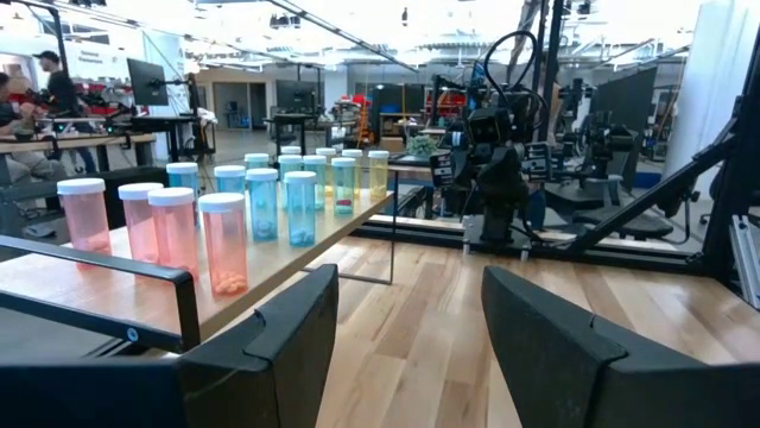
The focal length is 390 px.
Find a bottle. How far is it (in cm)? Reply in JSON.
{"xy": [220, 206], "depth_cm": 23.5}
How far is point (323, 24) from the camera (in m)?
4.57
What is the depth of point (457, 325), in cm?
48.2
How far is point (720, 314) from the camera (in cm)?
52.3
